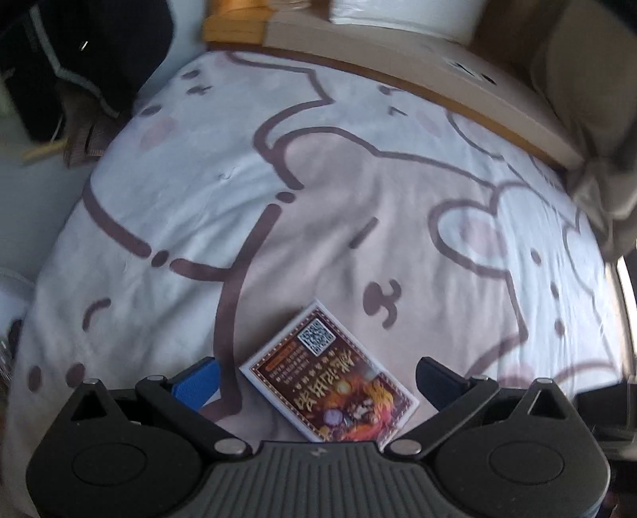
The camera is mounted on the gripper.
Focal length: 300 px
Range to point x=340, y=308?
around 189 millimeters

Range to point x=84, y=221?
around 170 millimeters

Range to point x=434, y=201?
around 251 millimeters

Range to point x=461, y=133?
around 323 millimeters

Range to point x=380, y=66?
around 310 millimeters

Range to point x=249, y=146?
around 228 millimeters

distance from point x=461, y=133 to point x=380, y=66?
around 140 millimeters

Point x=571, y=333 — depth?
around 243 millimeters

